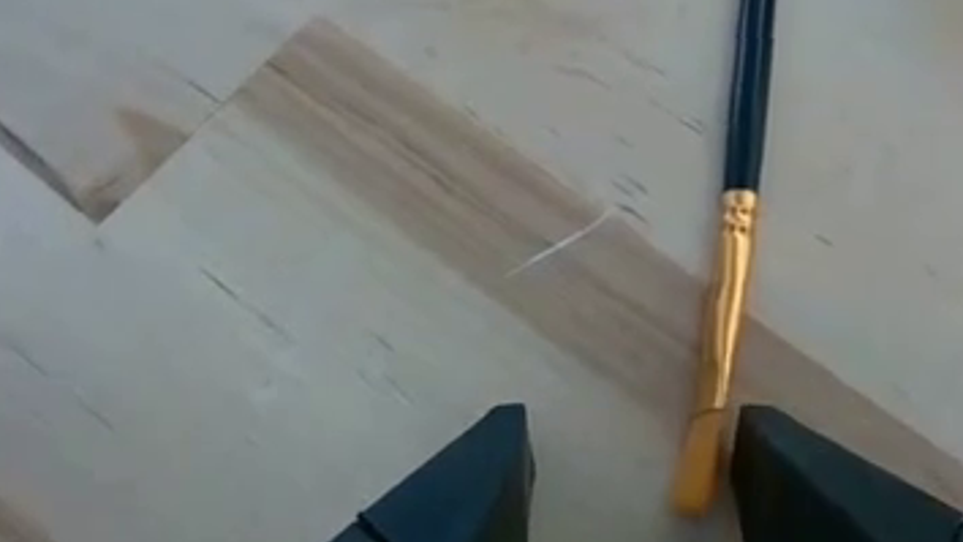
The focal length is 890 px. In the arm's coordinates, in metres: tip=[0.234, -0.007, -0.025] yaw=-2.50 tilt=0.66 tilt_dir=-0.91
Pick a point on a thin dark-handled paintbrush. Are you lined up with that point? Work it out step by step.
Thin dark-handled paintbrush: at (749, 96)
Spot straight below the gripper: (651, 457)
Error right in the picture ≈ 0.015 m
Error up in the picture ≈ 0.051 m
Picture right, in the arm's axes = (cos(yaw), sin(yaw)) = (cos(-2.50), sin(-2.50)) = (-0.801, -0.598)
Picture up, in the arm's axes = (-sin(yaw), cos(yaw)) = (0.598, -0.801)
Move = error right · picture right + error up · picture up = 0.015 · (-0.801, -0.598) + 0.051 · (0.598, -0.801) = (0.018, -0.050) m
New position = tip + move = (0.234, -0.007) + (0.018, -0.050) = (0.252, -0.057) m
Distance to move = √(0.018² + (-0.050)²) = 0.053 m
Lined up (within 0.02 m)? 0.053 ≥ 0.02, so no
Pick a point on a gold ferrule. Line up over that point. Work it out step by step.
Gold ferrule: at (724, 300)
Spot straight below the gripper: (651, 457)
Error right in the picture ≈ 0.011 m
Error up in the picture ≈ 0.021 m
Picture right, in the arm's axes = (cos(yaw), sin(yaw)) = (cos(-2.50), sin(-2.50)) = (-0.801, -0.598)
Picture up, in the arm's axes = (-sin(yaw), cos(yaw)) = (0.598, -0.801)
Move = error right · picture right + error up · picture up = 0.011 · (-0.801, -0.598) + 0.021 · (0.598, -0.801) = (0.004, -0.023) m
New position = tip + move = (0.234, -0.007) + (0.004, -0.023) = (0.238, -0.030) m
Distance to move = √(0.004² + (-0.023)²) = 0.023 m
Lined up before moving (within 0.02 m)? 0.023 ≥ 0.02, so no
